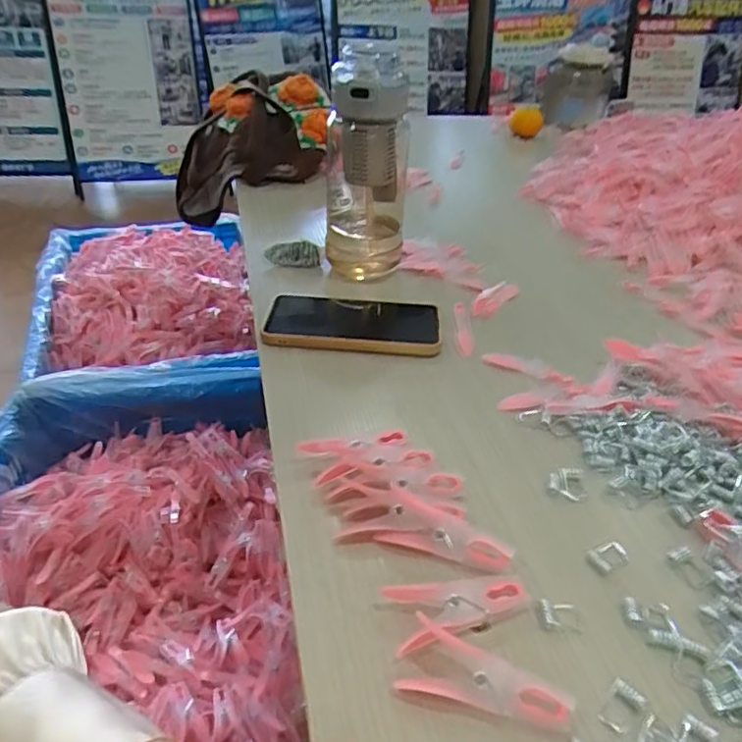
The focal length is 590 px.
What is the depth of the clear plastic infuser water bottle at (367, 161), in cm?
57.8
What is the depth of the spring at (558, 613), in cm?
31.5
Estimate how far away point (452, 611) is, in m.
0.304
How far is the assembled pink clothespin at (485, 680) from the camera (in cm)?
28.2
